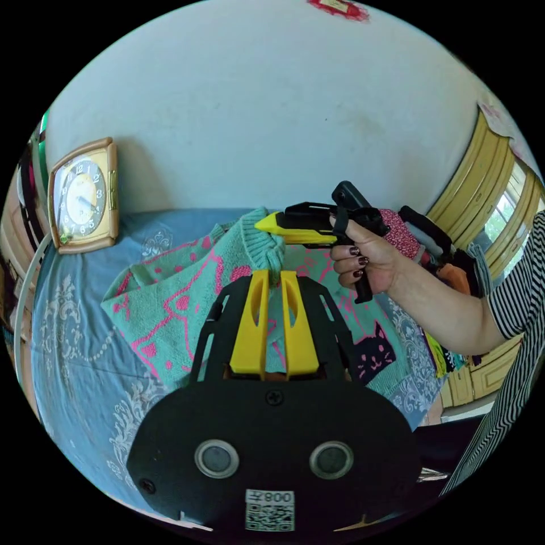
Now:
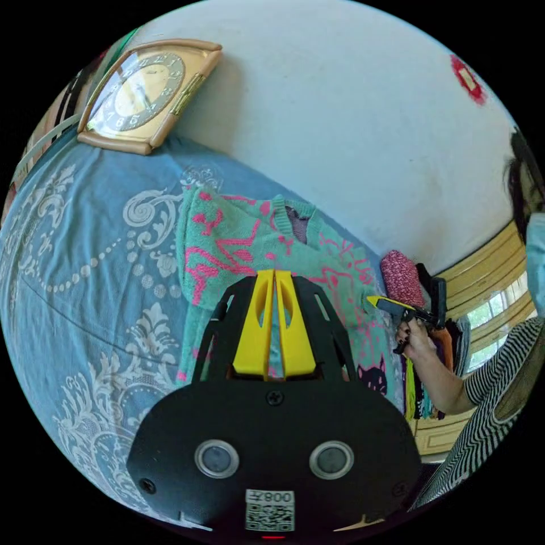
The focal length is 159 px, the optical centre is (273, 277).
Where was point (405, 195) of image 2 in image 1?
[344, 152]
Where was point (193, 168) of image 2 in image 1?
[148, 238]
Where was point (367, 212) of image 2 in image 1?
[317, 187]
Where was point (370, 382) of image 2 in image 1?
[366, 354]
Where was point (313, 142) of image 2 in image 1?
[227, 161]
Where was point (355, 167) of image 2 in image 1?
[276, 157]
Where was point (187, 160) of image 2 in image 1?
[141, 234]
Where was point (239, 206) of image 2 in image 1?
[185, 254]
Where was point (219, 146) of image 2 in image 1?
[162, 206]
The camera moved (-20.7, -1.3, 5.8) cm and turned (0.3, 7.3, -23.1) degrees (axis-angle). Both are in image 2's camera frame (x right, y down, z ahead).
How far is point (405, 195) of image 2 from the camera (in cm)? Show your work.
In image 1: (344, 152)
Lens distortion: too large to triangulate
Depth ~ 61.1 cm
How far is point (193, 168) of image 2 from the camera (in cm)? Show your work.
In image 1: (148, 238)
Lens distortion: too large to triangulate
Depth ~ 38.0 cm
